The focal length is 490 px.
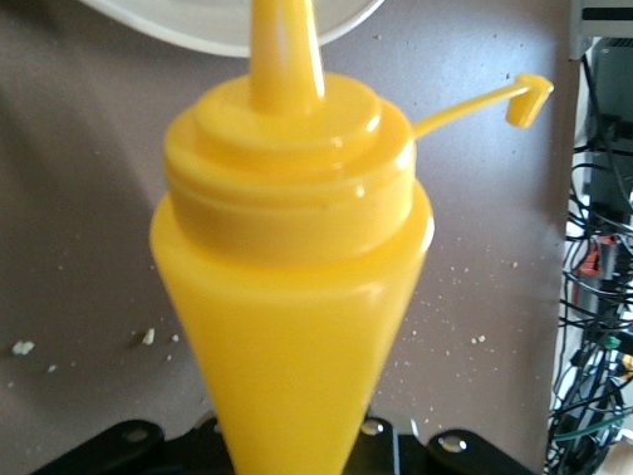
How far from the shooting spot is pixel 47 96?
134 millimetres

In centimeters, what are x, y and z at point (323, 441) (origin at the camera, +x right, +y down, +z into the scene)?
(0.1, 3.4, 8.2)

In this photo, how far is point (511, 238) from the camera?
42.3 cm

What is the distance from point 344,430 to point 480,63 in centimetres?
28.0

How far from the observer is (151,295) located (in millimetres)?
175

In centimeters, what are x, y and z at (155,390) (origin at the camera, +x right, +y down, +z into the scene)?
(-6.0, 5.7, 18.8)

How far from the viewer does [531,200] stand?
0.438 meters

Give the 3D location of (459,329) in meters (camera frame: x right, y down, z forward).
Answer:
(0.115, 0.074, 0.388)

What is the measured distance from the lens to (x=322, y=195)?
2.51 inches

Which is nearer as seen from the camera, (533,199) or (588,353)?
(533,199)

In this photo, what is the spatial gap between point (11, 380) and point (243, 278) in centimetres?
12.0

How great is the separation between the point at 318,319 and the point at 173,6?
0.106 meters

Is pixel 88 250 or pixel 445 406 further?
pixel 445 406

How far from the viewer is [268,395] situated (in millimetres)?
75

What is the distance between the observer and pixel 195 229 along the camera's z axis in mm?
69

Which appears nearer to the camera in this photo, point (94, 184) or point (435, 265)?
point (94, 184)

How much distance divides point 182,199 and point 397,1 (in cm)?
20.0

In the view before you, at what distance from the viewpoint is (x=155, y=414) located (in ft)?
0.624

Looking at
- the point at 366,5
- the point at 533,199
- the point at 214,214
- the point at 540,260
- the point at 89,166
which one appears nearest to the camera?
the point at 214,214

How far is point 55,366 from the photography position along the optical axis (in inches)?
6.20

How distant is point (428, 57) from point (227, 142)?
0.223 meters

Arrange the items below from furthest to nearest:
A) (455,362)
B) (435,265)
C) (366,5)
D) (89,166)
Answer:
1. (455,362)
2. (435,265)
3. (366,5)
4. (89,166)

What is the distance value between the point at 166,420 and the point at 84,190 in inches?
3.83
